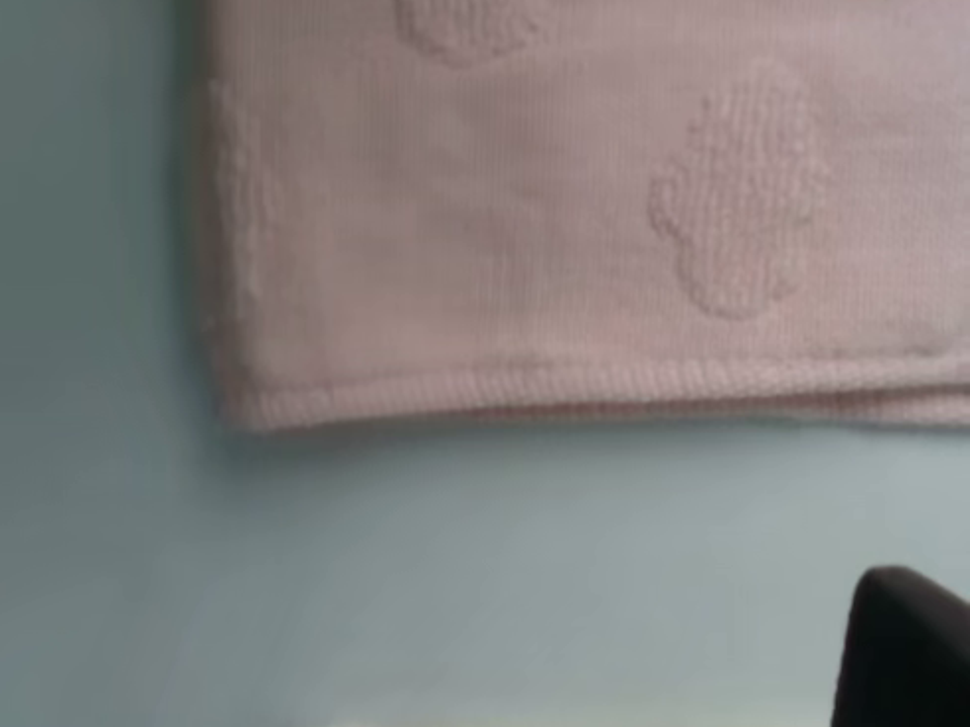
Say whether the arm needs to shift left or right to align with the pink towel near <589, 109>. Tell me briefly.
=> Confirmed: right.
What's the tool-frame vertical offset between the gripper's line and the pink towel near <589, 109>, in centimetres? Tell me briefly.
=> Nudge it 3.2cm up.
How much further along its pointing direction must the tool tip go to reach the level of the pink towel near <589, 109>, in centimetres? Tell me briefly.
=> About 8.4cm along the axis.
